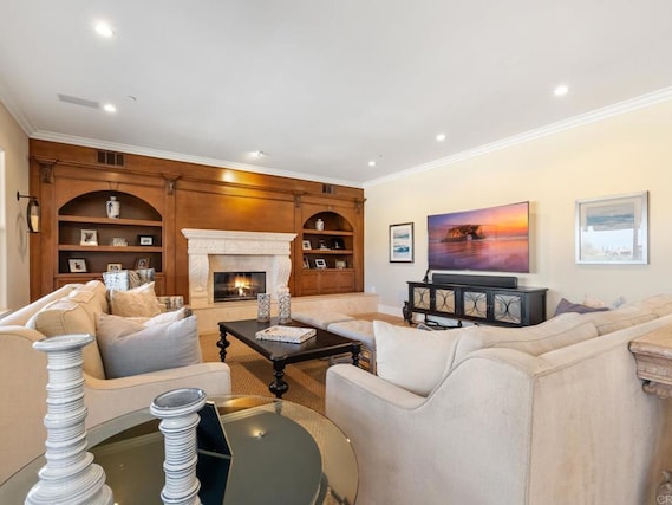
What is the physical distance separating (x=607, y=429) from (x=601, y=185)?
11.8 ft

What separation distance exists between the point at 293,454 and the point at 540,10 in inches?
112

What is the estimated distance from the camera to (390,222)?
6.47 metres

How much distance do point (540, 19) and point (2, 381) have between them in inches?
136

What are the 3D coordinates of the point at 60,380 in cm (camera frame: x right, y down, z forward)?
(-59, 27, 68)

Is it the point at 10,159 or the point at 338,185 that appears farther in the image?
the point at 338,185

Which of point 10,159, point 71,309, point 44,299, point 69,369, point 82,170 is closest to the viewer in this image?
point 69,369

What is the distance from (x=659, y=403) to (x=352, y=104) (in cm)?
319

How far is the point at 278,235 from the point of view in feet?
19.2

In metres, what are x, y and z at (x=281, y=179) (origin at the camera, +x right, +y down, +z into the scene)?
(-1.01, -1.35, 6.04)

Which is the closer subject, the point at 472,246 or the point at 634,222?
the point at 634,222

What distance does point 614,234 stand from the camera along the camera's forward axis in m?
3.65

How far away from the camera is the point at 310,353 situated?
242cm

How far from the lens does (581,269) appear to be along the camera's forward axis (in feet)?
12.8

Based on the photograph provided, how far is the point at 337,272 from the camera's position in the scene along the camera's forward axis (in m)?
6.83

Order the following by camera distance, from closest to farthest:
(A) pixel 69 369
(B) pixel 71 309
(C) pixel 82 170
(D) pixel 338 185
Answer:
(A) pixel 69 369, (B) pixel 71 309, (C) pixel 82 170, (D) pixel 338 185

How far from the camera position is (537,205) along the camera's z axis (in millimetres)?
4297

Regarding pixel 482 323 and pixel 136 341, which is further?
pixel 482 323

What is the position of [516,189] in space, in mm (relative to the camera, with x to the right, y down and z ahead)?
(2378, -828, 4509)

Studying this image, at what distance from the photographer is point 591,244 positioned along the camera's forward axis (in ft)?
12.5

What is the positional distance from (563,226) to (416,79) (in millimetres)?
2556

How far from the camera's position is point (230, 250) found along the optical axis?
17.7 ft

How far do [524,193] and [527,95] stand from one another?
1468mm
